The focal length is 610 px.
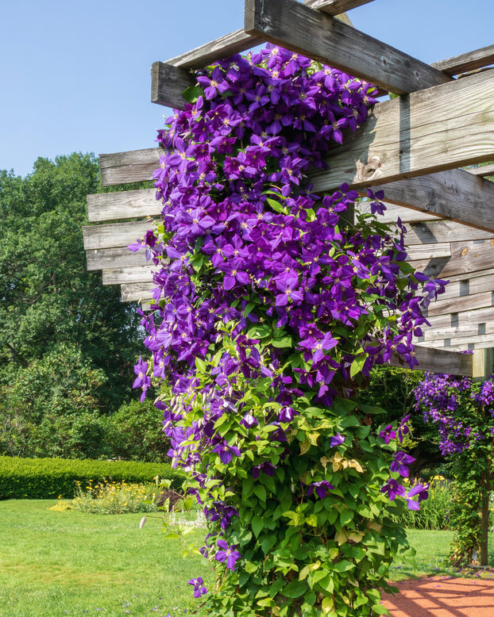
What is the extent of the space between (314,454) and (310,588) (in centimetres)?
47

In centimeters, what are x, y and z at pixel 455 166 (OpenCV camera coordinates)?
(76, -52, 221)

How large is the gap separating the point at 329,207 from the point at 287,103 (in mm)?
447

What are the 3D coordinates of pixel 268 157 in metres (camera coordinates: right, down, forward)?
(0.09, -0.63, 2.51)

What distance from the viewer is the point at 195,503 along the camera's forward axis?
2643 mm

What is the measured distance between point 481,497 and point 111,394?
1933 centimetres

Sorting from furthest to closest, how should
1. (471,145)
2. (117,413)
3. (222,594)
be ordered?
(117,413), (222,594), (471,145)

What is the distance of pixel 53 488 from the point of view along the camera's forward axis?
14.2m

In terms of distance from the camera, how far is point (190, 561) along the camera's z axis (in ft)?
23.5

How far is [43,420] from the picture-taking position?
1720 cm

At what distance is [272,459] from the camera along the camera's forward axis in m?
2.20

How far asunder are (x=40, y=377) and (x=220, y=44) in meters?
17.8

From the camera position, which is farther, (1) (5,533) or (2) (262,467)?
(1) (5,533)

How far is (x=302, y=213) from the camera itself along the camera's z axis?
238cm

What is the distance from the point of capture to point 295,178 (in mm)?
2434

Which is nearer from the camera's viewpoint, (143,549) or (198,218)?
(198,218)

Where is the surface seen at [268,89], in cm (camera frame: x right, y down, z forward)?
(8, -88, 244)

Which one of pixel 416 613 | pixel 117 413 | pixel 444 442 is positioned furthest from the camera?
pixel 117 413

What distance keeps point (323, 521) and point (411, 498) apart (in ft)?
1.20

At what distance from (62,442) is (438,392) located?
12474mm

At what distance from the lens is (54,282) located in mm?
25062

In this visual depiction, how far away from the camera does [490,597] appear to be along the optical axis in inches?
210
